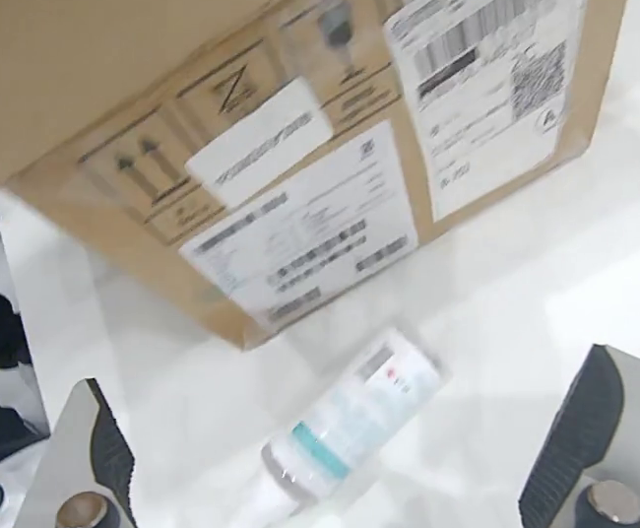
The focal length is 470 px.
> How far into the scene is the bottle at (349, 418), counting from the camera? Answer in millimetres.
About 218 millimetres from the camera.
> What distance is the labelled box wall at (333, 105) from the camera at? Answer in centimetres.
The camera is 18.1 centimetres from the labelled box wall at (333, 105).
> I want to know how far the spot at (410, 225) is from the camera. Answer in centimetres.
The depth is 25.3 centimetres.
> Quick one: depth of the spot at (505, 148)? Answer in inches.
It's about 9.3 inches away.
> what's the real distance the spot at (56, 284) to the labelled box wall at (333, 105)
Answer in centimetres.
It's about 28.4 centimetres.
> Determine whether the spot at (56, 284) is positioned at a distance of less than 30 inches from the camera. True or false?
True.
